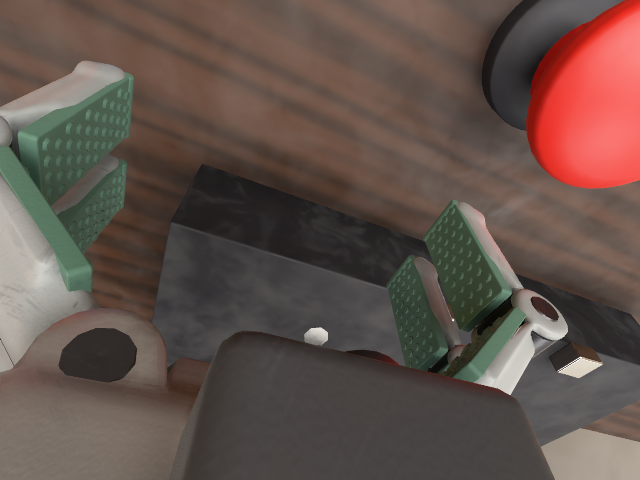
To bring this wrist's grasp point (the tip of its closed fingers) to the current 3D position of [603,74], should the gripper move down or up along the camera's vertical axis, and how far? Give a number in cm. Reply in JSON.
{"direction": "up", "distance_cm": 6.6}

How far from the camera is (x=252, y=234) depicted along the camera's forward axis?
0.934 ft

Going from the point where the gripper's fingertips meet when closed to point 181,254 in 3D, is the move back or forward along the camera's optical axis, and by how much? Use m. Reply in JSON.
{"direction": "forward", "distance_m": 0.145}

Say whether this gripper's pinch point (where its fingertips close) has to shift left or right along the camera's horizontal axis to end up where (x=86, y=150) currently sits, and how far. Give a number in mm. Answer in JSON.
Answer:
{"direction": "left", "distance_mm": 48}

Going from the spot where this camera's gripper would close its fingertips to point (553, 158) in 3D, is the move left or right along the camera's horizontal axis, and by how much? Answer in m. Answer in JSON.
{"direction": "right", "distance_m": 0.148}

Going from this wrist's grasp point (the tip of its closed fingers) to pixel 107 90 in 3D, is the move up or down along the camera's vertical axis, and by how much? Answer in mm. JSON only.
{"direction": "up", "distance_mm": 25}

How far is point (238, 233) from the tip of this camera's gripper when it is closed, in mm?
153

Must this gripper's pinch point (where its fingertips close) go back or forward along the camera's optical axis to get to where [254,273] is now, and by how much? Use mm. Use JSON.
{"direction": "forward", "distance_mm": 158}

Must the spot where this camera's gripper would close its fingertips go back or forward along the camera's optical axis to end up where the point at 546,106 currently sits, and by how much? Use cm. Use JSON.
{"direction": "forward", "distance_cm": 5.8}

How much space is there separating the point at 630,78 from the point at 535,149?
0.051m

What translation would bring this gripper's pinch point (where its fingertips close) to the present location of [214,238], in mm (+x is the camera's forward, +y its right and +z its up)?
(134, -67, -13)

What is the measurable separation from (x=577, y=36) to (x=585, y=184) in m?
0.086

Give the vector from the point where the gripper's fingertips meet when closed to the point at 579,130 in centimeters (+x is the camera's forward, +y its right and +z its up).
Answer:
(5.8, 15.2, 4.4)

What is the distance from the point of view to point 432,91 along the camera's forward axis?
0.285 meters

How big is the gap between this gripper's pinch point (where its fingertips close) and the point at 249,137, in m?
0.198

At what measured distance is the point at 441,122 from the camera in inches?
11.85

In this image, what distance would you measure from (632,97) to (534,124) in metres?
0.043

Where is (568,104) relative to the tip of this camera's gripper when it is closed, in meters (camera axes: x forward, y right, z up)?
(0.051, 0.141, 0.056)

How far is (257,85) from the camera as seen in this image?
283 mm

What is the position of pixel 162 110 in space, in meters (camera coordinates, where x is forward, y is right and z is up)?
(0.297, -0.130, 0.107)
